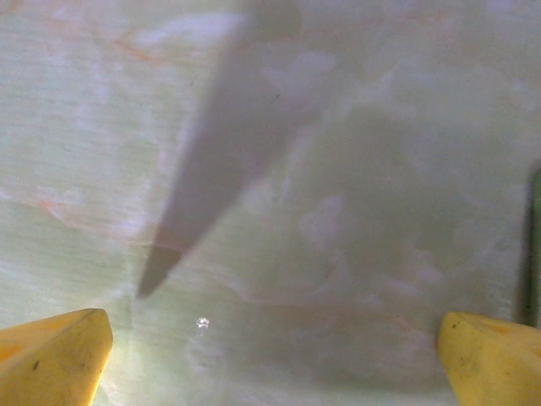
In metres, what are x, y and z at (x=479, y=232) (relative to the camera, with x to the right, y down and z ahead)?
(0.057, 0.008, 0.090)

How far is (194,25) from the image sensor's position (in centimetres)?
8.8

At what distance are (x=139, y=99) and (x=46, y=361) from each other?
2.63 inches

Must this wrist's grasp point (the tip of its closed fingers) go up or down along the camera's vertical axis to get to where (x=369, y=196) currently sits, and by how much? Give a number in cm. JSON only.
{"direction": "up", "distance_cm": 3.1}

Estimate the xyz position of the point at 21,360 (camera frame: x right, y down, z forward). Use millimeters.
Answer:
(-48, 31, 64)

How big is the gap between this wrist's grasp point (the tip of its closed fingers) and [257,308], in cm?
0.5

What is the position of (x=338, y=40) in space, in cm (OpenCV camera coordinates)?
(1.8, -4.3, 8.6)

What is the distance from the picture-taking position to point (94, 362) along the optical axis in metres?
0.09

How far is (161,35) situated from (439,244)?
0.312 ft

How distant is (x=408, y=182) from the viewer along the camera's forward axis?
3.52 inches

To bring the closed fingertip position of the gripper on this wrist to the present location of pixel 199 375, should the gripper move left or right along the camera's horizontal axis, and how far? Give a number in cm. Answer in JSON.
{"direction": "left", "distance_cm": 2.3}

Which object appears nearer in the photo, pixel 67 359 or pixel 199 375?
pixel 67 359

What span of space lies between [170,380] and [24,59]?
0.10 metres

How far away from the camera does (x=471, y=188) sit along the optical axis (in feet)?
0.29

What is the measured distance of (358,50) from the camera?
86 mm

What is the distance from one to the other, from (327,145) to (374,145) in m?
0.01

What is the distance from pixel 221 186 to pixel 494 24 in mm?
82

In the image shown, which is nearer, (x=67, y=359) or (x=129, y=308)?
(x=67, y=359)

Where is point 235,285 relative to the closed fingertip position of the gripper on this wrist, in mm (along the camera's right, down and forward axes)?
(-11, -6, 0)

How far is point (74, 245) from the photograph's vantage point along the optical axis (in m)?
0.10

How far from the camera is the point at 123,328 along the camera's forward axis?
0.325 ft

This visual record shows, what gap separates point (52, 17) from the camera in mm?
90

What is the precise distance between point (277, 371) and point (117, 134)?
83mm

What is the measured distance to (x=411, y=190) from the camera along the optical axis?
9.0cm
